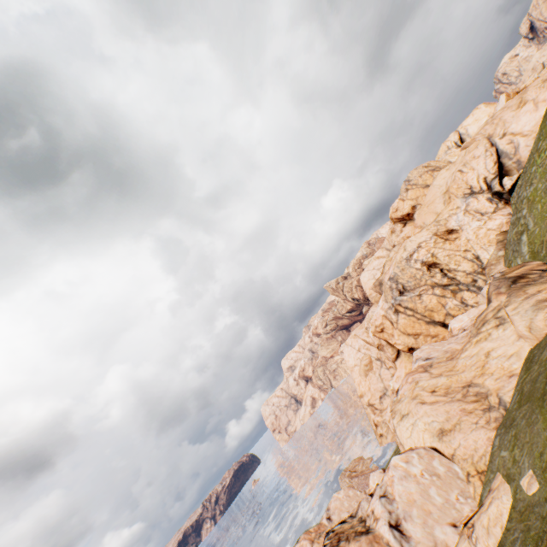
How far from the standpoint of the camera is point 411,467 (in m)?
18.3

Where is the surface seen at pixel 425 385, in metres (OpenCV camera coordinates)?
(13.59, 9.99, 24.50)

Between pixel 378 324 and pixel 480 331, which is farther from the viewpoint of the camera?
pixel 378 324

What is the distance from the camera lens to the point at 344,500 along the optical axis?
3972 centimetres

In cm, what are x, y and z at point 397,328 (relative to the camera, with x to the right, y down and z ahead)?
(2154, 955, 4738)

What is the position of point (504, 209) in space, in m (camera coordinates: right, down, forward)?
(32.78, -9.03, 38.78)

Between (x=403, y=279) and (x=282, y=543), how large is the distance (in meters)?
72.1

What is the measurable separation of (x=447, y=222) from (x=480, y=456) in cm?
3674

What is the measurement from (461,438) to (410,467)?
167 inches

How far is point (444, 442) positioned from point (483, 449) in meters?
2.55

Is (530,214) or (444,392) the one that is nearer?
(444,392)

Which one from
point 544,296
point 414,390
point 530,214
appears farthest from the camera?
point 530,214

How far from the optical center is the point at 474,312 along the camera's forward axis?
105 feet

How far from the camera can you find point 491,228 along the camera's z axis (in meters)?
38.8

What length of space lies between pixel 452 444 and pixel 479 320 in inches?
477

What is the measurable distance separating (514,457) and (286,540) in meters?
77.4

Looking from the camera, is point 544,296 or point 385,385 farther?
point 385,385

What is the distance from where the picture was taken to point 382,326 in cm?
5103

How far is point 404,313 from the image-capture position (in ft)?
150

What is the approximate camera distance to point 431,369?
26.4 meters

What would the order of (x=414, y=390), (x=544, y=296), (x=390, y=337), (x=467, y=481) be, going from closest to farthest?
(x=467, y=481)
(x=544, y=296)
(x=414, y=390)
(x=390, y=337)

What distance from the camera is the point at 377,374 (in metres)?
67.6

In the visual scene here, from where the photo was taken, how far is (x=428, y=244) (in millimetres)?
43750
